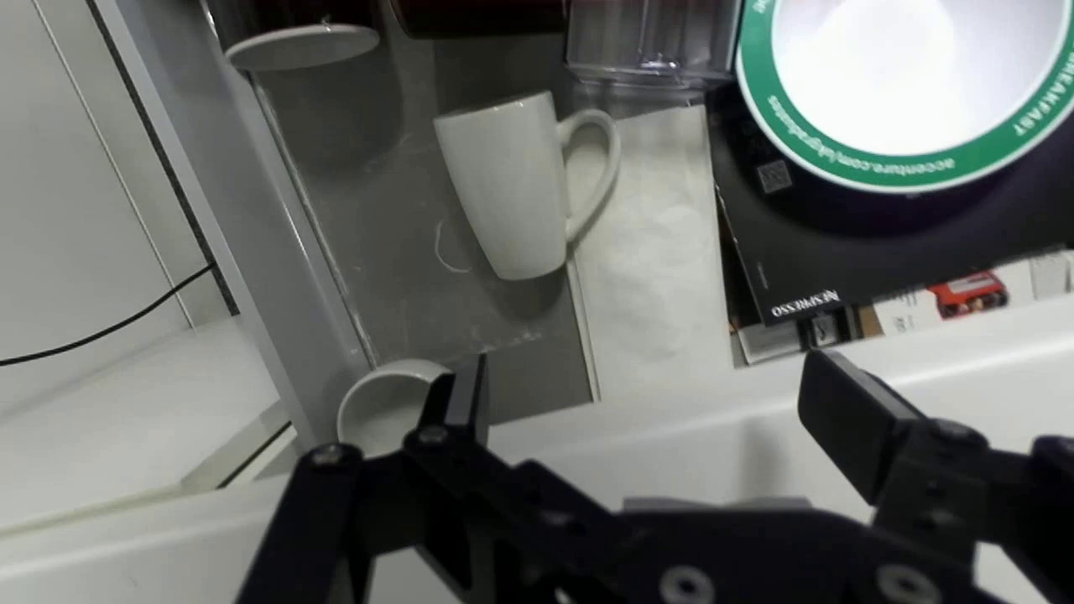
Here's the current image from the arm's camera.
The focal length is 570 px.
Input: I need the width of the plain white mug seen at [505, 139].
[1] 4.5 centimeters [2] 9.8 centimeters
Output: [2] 9.8 centimeters
Input: Based on this photo, what's the distance between the black box seen at [841, 244] and the plain white mug seen at [505, 139]?
[1] 11.0 centimeters [2] 20.5 centimeters [3] 3.1 centimeters [4] 5.8 centimeters
Output: [2] 20.5 centimeters
